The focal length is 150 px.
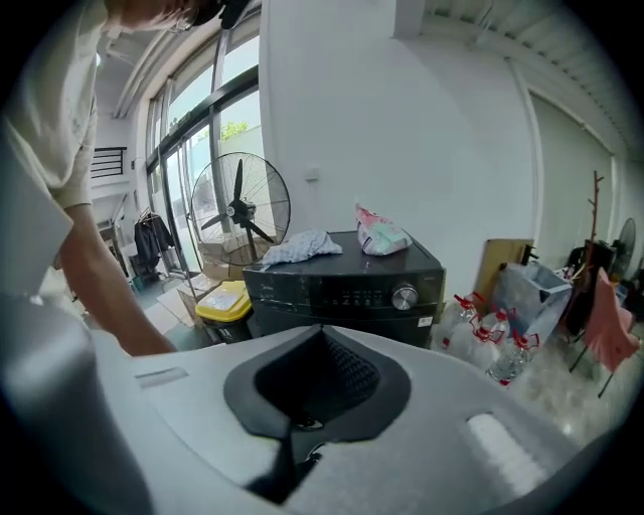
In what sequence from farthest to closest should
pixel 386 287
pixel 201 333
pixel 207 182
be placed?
pixel 207 182, pixel 201 333, pixel 386 287

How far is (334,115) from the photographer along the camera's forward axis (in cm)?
82.3

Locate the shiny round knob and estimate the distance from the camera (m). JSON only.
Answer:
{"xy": [405, 297], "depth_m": 0.325}

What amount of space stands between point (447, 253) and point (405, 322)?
913 millimetres

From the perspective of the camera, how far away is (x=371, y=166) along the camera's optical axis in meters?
0.892

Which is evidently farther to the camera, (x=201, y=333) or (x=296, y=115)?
(x=201, y=333)

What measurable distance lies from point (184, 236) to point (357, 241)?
2.933 m

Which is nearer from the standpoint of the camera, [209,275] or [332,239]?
[332,239]

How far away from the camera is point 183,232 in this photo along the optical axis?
2.066 metres

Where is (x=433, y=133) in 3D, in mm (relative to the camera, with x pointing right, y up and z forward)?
(706, 765, 694)

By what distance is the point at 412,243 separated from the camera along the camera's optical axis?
19.10 inches

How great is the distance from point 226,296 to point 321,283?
2.486 ft

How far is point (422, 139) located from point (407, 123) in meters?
0.141

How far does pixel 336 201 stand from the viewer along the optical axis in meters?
1.040

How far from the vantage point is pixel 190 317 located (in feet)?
4.041

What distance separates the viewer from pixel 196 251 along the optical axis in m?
2.068

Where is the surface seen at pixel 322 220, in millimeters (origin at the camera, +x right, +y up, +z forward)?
(-1, 240, 1118)

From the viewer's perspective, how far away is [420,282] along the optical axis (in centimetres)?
31.9
